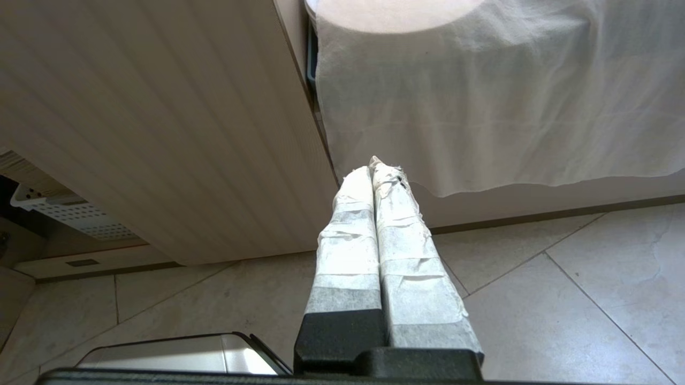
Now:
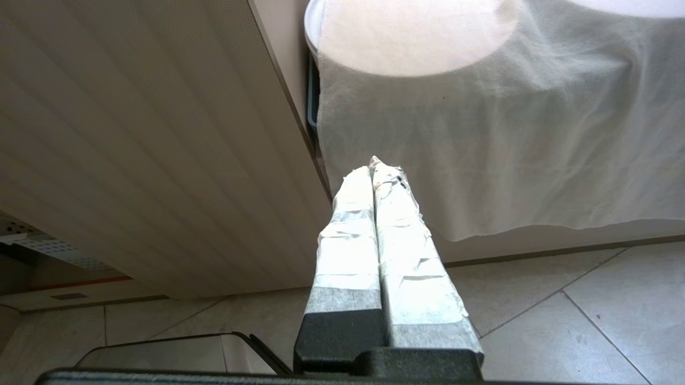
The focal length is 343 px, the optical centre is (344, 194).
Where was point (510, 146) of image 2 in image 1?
[487, 100]
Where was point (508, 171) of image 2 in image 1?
[487, 125]
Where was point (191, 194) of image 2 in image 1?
[202, 147]
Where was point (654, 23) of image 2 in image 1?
out of view
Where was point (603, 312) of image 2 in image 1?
[582, 270]
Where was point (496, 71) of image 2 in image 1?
[472, 29]
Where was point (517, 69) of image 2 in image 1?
[490, 28]
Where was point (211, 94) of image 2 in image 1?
[224, 45]
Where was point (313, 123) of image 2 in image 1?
[312, 78]
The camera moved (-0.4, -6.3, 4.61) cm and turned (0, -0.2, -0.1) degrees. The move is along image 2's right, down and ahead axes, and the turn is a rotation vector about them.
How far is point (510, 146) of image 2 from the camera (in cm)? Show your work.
In image 1: (487, 100)
Lens distortion: small
Corrected for the turn = (487, 100) rotated by (0, 0.2, 0.1) degrees = (489, 100)
Parallax in y = 100 − 146 = -46 px
Pixels from centre = 100 − 194 = -94 px
Depth = (focal length × move down − pixels from centre × move ahead) / parallax = (343 × (-6.3) − (-94) × 4.61) / (-46) = (-2160.9 − (-433.34)) / (-46) = -1727.56 / (-46) = 37.6 cm
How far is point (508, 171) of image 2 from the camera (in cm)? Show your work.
In image 1: (487, 125)
Lens distortion: small
Corrected for the turn = (487, 125) rotated by (0, 0.2, 0.1) degrees = (489, 125)
Parallax in y = 125 − 171 = -46 px
Pixels from centre = 125 − 194 = -69 px
Depth = (focal length × move down − pixels from centre × move ahead) / parallax = (343 × (-6.3) − (-69) × 4.61) / (-46) = (-2160.9 − (-318.09)) / (-46) = -1842.81 / (-46) = 40.1 cm
